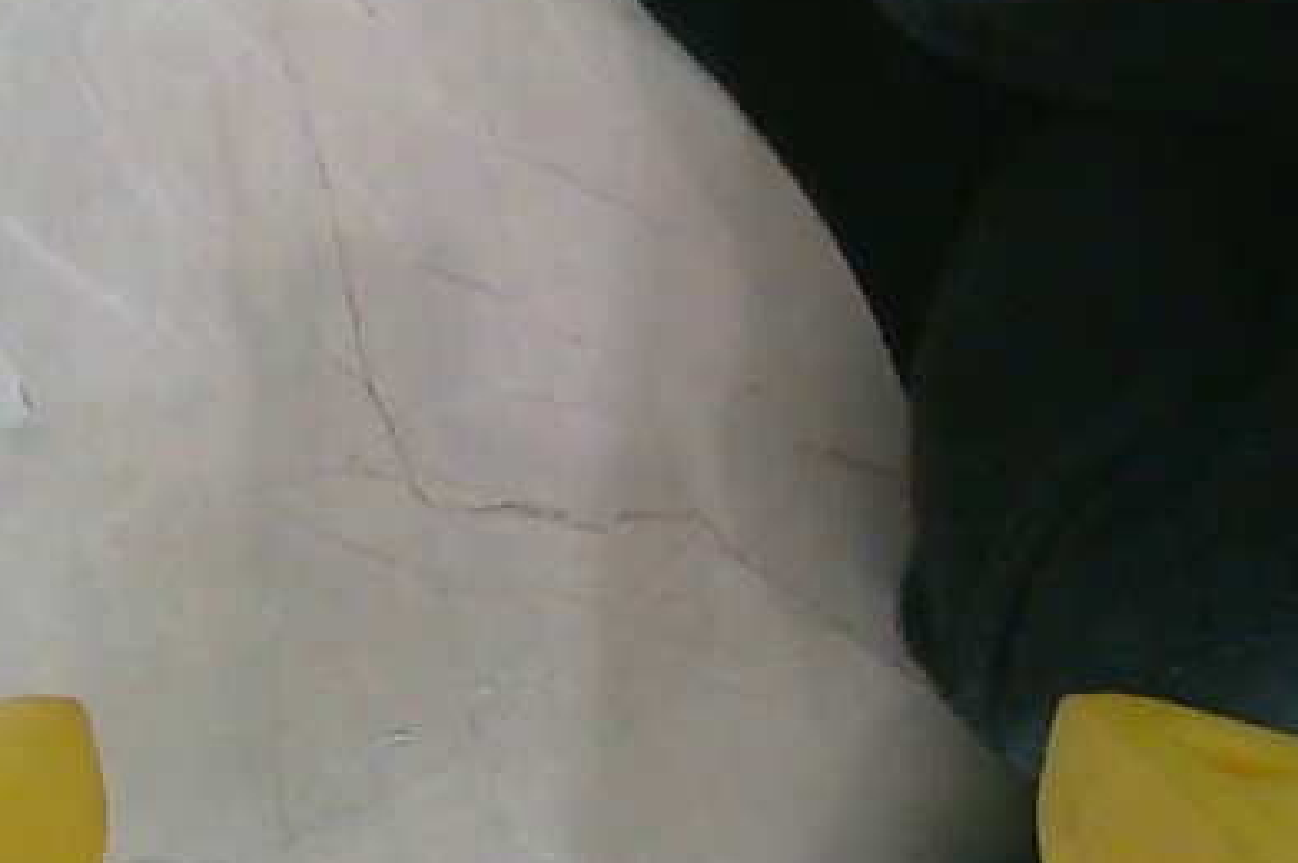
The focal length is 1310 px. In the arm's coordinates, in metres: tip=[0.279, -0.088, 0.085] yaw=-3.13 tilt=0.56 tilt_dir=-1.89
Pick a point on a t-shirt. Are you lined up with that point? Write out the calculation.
T-shirt: at (1180, 137)
Going straight down, the gripper lands at: (459, 602)
Gap right in the picture ≈ 0.068 m
Gap up in the picture ≈ 0.051 m
Picture right, in the arm's axes = (cos(yaw), sin(yaw)) = (cos(-3.13), sin(-3.13)) = (-1.000, -0.012)
Picture up, in the arm's axes = (-sin(yaw), cos(yaw)) = (0.012, -1.000)
Move = gap right × picture right + gap up × picture up = 0.068 × (-1.000, -0.012) + 0.051 × (0.012, -1.000) = (-0.067, -0.052) m
Goal = tip + move = (0.279, -0.088) + (-0.067, -0.052) = (0.212, -0.140) m
Length of the move = √((-0.067)² + (-0.052)²) = 0.085 m
Lined up (within 0.02 m)? 0.085 ≥ 0.02, so no
